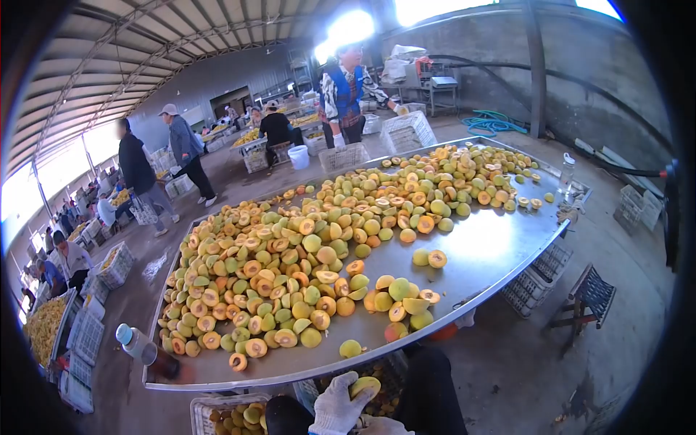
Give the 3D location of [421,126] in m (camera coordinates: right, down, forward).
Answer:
(0.674, -0.746, 1.670)

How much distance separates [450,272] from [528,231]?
45.1cm

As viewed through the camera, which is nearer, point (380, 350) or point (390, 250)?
point (380, 350)

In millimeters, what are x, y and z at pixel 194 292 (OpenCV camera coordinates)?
(-537, 280, 649)

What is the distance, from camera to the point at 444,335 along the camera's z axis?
71.8 cm

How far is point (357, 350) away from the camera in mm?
495

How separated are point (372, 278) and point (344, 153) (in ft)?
4.037

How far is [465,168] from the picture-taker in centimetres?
96.5

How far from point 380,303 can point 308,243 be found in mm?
346

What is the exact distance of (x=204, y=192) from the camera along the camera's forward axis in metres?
2.670

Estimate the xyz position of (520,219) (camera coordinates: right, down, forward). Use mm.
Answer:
(796, 18, 753)

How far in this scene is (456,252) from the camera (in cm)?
71.5

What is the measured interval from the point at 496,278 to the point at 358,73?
1592 millimetres

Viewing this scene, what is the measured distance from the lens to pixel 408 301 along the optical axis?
1.729 ft

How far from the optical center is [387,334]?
1.708 ft

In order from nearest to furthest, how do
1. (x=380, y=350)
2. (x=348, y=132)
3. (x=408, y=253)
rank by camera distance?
(x=380, y=350), (x=408, y=253), (x=348, y=132)

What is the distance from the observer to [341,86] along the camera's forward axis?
1462mm

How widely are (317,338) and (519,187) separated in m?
1.170

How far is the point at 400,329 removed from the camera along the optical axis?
510mm

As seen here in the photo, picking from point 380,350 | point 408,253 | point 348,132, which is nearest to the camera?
point 380,350

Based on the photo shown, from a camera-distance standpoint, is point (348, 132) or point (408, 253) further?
point (348, 132)

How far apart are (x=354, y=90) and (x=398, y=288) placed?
1510mm
